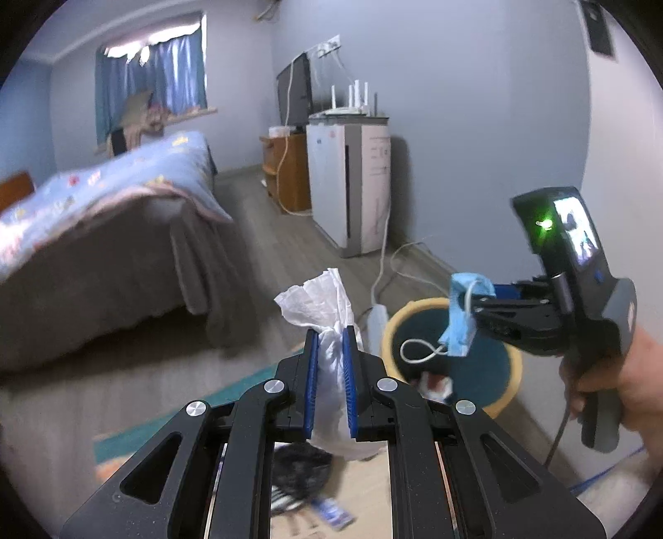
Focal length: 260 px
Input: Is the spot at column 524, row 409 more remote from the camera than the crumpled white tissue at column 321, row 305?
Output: yes
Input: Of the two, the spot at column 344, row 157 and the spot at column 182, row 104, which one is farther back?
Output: Out of the spot at column 344, row 157 and the spot at column 182, row 104, the one further from the camera is the spot at column 182, row 104.
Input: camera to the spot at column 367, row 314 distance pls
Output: The distance between the lens and the spot at column 367, row 314 is 0.83 m.
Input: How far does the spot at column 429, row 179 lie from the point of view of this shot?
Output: The range from the camera to the spot at column 429, row 179 is 0.86 m.
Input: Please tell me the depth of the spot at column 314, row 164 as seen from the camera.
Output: The camera depth at the spot at column 314, row 164 is 1.11 m.
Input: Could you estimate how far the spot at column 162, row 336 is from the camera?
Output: From where the picture was taken, the spot at column 162, row 336 is about 0.74 m away.
